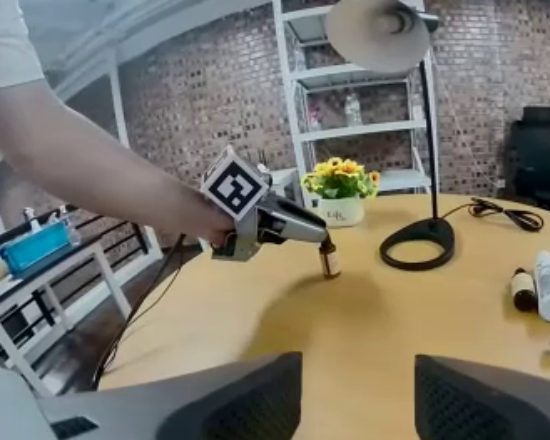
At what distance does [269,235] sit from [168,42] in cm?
315.6

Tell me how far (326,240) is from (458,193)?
7.666ft

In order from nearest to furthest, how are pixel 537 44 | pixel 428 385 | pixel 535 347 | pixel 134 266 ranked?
pixel 428 385
pixel 535 347
pixel 537 44
pixel 134 266

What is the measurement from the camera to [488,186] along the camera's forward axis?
1874 mm

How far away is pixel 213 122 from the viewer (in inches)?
104.23

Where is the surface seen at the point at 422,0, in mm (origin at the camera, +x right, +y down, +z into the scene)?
(851, -1525, 1197)

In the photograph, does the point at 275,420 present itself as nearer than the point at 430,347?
Yes

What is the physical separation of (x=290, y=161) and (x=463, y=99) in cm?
178.5

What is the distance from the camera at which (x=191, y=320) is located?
43.2 cm

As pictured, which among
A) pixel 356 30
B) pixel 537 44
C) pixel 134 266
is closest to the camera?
pixel 356 30

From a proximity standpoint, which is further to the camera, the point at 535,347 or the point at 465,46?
the point at 465,46

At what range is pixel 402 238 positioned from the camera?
0.486 m

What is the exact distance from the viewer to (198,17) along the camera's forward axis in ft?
7.653

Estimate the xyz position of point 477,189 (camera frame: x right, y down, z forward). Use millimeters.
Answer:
(1945, -328, 1931)

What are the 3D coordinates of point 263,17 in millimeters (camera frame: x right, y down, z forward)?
(-242, -1940, 2167)

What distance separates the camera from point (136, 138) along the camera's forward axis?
9.949ft

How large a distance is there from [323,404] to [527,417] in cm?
23.1

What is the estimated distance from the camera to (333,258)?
1.392ft

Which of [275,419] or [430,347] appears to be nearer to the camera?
[275,419]

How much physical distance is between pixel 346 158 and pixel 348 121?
0.599 meters

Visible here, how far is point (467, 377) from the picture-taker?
55 mm

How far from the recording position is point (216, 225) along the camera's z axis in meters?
0.383

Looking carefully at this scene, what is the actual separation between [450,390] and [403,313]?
0.895ft
